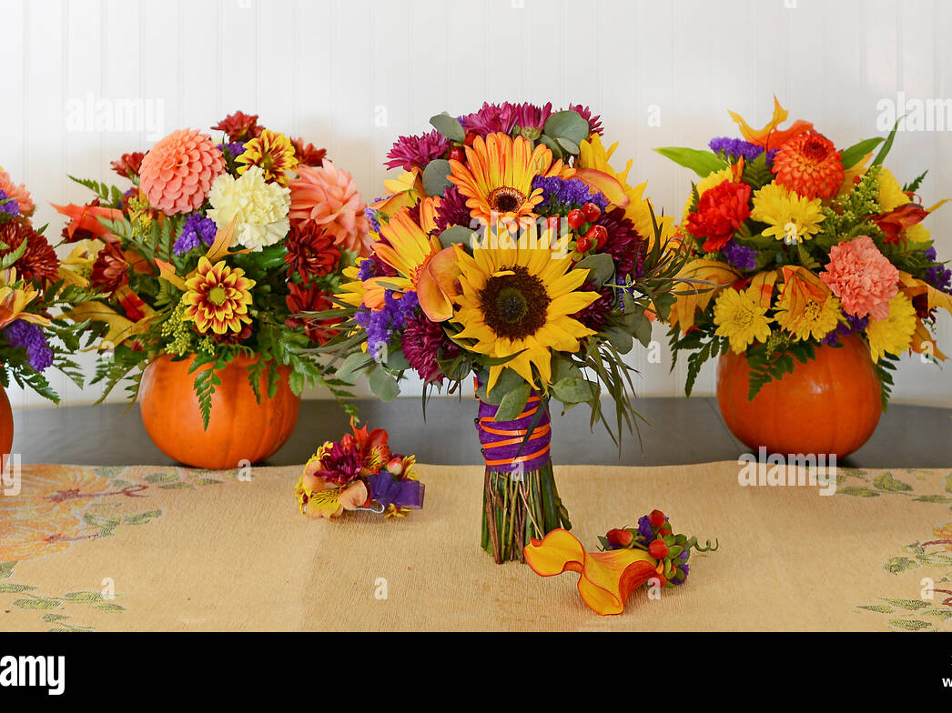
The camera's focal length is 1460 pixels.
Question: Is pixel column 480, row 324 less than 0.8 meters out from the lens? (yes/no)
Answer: No

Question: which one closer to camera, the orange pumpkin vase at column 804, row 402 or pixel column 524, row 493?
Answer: Pixel column 524, row 493

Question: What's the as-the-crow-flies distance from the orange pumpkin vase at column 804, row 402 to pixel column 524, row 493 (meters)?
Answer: 0.36 meters

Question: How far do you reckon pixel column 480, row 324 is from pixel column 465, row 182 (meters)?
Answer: 0.11 meters

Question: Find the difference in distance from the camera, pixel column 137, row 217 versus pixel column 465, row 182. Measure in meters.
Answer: 0.28 meters

